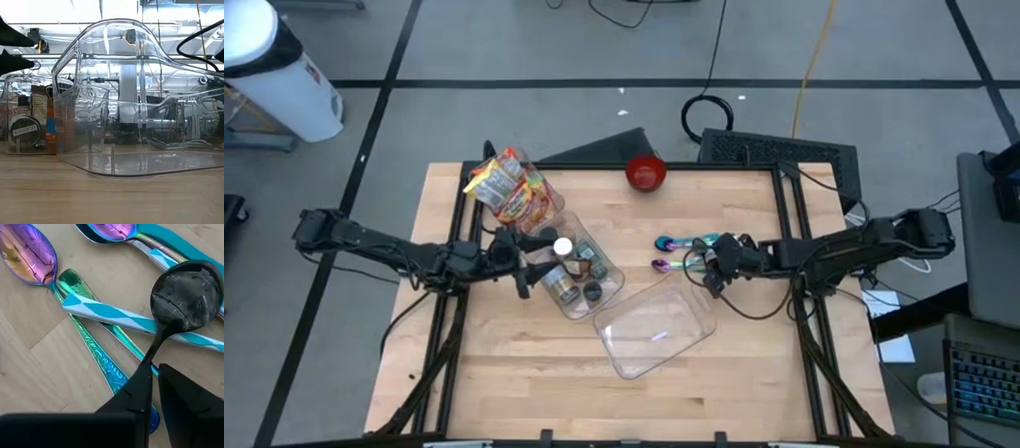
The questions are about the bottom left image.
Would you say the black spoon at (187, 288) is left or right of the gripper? Right.
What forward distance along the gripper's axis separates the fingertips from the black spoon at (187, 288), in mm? Approximately 6 millimetres.
